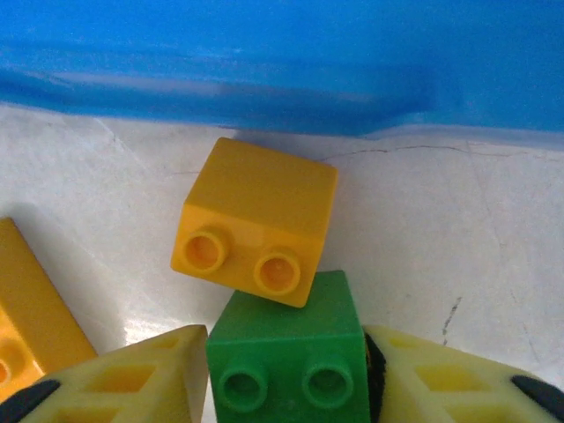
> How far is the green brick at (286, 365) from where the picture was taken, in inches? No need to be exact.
~3 in
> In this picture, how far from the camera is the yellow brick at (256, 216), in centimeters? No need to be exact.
~8 cm
